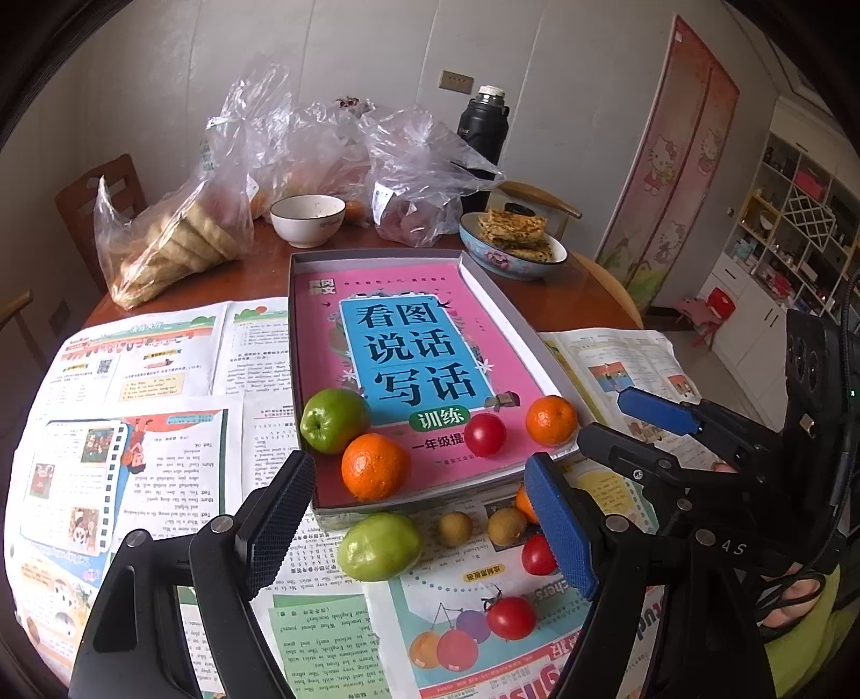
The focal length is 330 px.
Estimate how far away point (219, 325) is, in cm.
30.7
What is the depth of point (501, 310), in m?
0.364
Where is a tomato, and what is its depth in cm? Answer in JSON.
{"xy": [485, 433], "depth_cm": 22.8}
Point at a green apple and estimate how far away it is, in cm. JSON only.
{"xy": [336, 416], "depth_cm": 19.5}
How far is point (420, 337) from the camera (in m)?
0.327
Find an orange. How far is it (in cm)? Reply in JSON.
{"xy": [374, 464], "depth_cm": 18.2}
